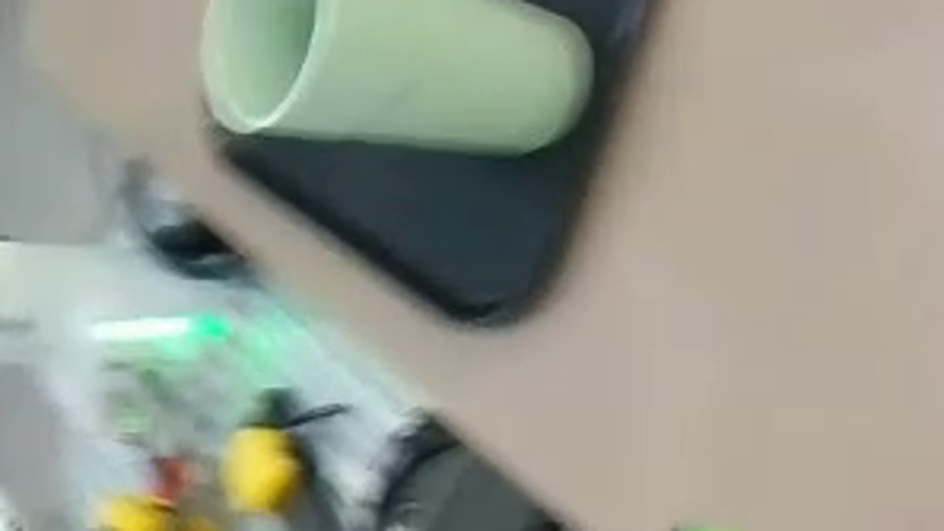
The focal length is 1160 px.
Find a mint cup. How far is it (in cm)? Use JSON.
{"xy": [338, 36], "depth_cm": 42.9}
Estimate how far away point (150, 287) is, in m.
1.039
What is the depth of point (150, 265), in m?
1.054
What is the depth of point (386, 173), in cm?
64.5
